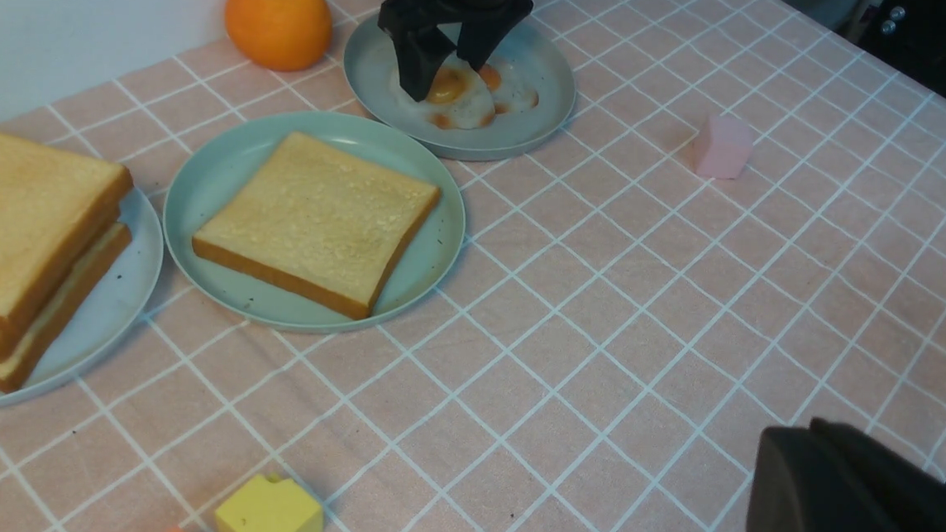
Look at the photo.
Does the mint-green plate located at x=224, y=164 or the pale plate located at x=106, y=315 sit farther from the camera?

The mint-green plate.

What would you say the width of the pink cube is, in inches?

1.9 inches.

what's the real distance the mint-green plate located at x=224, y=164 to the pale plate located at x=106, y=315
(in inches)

5.3 inches.

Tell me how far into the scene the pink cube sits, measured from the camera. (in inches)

22.9 inches.

